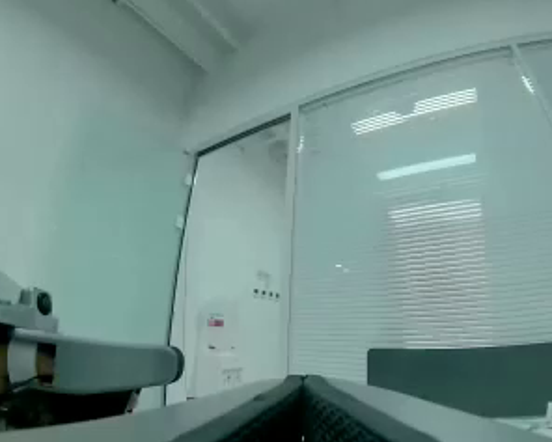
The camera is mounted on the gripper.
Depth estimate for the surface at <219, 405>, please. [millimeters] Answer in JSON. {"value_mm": 80}
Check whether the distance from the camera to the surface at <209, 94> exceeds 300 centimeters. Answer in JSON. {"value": false}
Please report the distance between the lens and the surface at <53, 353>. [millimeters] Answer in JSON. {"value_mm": 125}
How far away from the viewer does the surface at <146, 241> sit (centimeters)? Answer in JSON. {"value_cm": 175.2}
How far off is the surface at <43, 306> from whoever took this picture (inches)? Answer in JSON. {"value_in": 7.1}
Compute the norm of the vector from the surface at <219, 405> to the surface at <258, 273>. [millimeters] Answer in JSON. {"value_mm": 1893}
